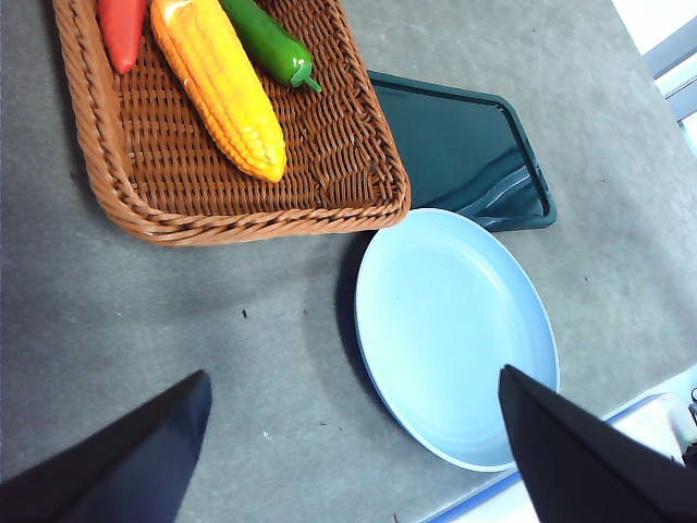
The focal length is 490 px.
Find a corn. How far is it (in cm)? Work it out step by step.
Position in the image: (194, 33)
Opposite edges: (194, 102), (254, 69)
Size in pixels = sqrt((254 - 194)**2 + (102 - 69)**2) = 68 px
Real size ~ 4.2 cm
Depth = focal length * real size / size in pixels = 490 * 4.2 / 68 = 30.3 cm
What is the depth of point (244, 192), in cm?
32.8
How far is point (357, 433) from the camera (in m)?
0.318
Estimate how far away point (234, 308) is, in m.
0.305
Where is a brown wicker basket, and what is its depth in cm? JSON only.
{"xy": [163, 182], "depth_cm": 30.0}
